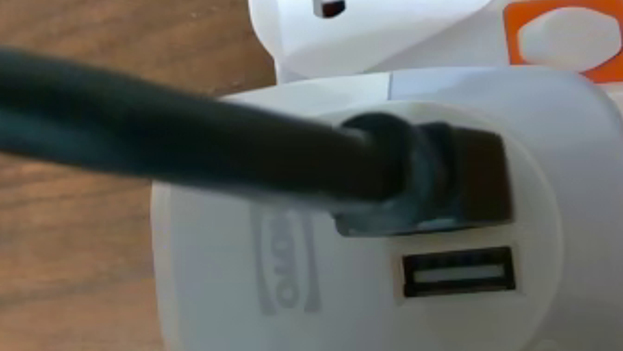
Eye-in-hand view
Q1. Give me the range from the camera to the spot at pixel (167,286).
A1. The spot at pixel (167,286) sits about 8.8 centimeters away.

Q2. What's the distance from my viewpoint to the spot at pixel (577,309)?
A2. 7.4 centimeters or so.

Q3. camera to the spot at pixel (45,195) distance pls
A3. I'd estimate 16.1 centimeters.

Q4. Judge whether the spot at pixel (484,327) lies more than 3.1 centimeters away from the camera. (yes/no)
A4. Yes

